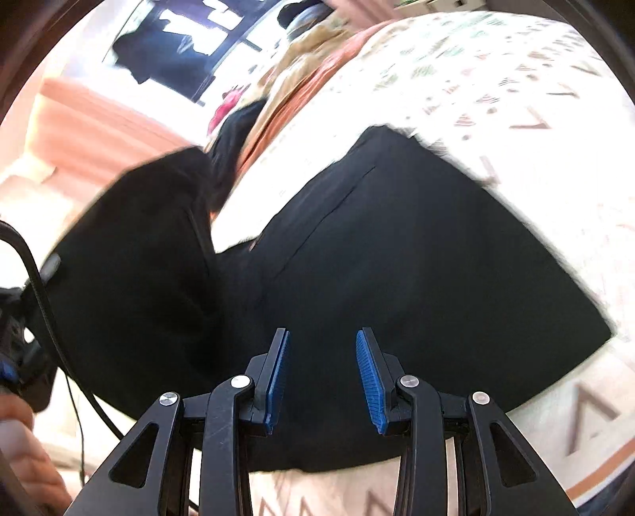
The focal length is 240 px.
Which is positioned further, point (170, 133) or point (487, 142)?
point (170, 133)

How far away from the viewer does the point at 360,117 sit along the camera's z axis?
36.7 cm

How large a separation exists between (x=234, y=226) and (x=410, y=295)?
58.5 centimetres

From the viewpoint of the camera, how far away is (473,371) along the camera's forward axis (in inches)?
4.84

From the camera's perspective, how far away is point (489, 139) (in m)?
0.16

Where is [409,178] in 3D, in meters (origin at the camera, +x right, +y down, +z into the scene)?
(0.086, -0.091, 0.212)

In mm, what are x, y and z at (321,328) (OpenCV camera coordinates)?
(2, 50, 217)

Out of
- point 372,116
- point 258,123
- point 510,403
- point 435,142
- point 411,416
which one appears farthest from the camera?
point 258,123

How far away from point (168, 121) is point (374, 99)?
152.6cm

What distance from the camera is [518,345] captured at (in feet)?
0.35

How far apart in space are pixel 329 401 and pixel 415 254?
0.14 m

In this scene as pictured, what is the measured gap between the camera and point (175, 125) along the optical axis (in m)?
1.20

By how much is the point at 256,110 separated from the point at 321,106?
490mm

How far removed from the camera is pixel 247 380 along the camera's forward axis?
0.253 feet

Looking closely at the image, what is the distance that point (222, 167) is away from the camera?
0.81 meters

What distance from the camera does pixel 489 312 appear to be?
128mm

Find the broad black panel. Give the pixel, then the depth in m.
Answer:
(397, 278), 0.182 m

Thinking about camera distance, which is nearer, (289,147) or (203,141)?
(289,147)
